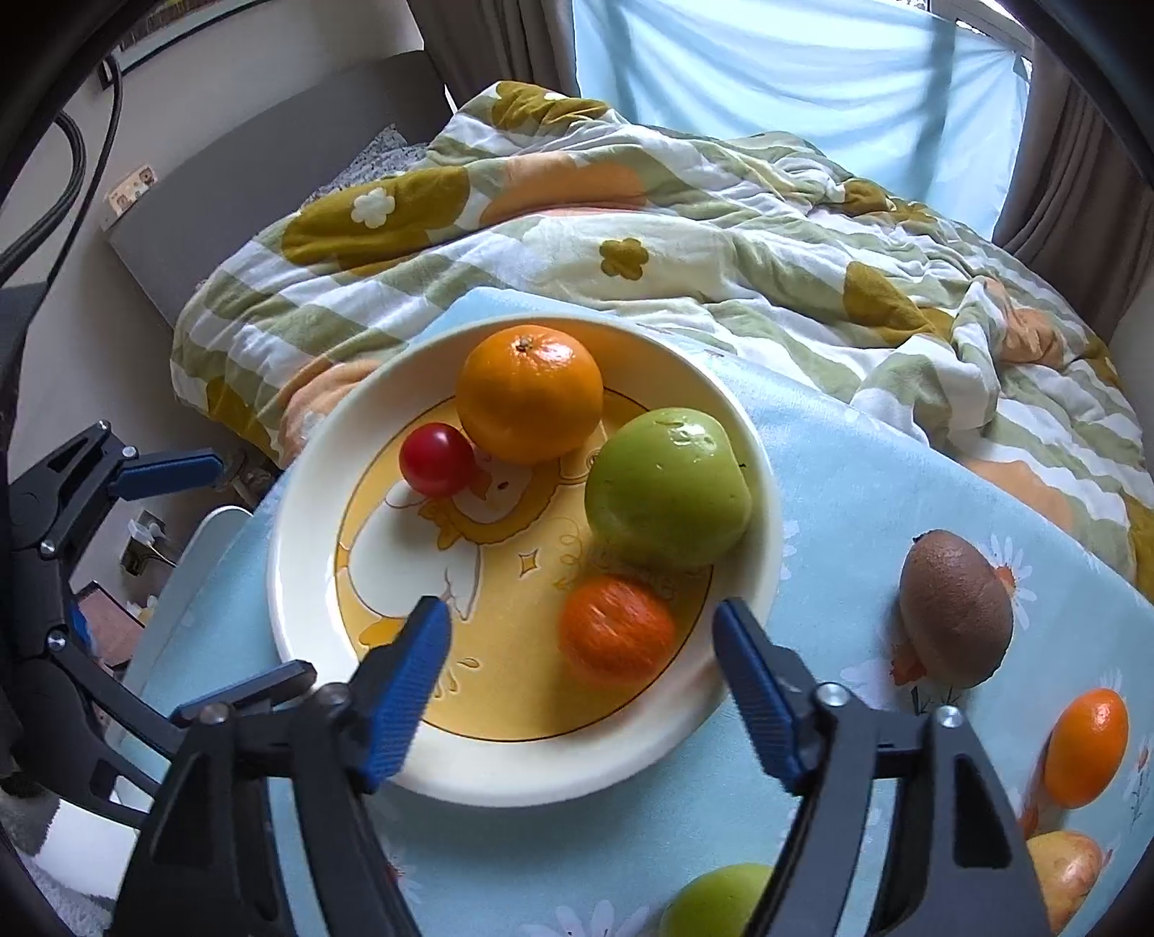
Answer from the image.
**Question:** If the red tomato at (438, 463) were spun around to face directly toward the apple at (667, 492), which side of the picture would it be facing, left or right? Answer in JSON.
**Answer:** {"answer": "right"}

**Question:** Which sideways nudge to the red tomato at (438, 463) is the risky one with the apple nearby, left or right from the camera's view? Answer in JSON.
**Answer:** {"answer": "right"}

